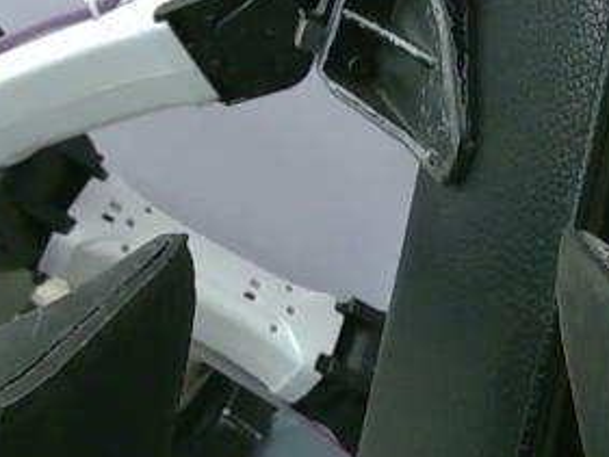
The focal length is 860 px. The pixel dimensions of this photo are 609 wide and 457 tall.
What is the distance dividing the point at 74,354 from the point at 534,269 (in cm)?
9.5

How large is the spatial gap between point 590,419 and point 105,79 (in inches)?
14.09

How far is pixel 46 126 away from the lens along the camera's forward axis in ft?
1.558

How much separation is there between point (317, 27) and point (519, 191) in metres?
0.120

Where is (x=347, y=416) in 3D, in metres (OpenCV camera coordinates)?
(0.030, 0.125, 0.583)

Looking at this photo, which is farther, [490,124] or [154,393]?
[490,124]

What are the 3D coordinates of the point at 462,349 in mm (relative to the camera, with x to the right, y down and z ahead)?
(34, 26, 184)

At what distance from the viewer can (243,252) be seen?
93.5 centimetres

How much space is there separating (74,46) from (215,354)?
0.794ft

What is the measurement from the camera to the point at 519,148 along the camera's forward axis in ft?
0.577

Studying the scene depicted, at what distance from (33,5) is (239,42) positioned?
501mm

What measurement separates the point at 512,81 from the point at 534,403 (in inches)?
2.81

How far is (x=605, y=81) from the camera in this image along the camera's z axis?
0.485 feet

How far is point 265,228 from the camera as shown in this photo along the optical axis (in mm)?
916

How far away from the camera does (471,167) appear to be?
0.656 ft

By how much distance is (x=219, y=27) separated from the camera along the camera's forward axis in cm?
37.6

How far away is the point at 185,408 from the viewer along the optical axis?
1.039 m

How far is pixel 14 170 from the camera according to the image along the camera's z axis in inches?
20.60

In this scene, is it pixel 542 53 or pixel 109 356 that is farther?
pixel 542 53

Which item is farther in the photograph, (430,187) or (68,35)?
(68,35)

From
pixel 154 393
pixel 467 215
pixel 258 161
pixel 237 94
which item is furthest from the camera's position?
pixel 258 161

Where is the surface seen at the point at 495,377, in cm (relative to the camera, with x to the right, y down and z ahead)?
(3.7, 2.9, 16.7)

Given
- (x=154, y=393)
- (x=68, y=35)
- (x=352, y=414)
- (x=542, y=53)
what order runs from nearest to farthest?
(x=154, y=393)
(x=542, y=53)
(x=68, y=35)
(x=352, y=414)
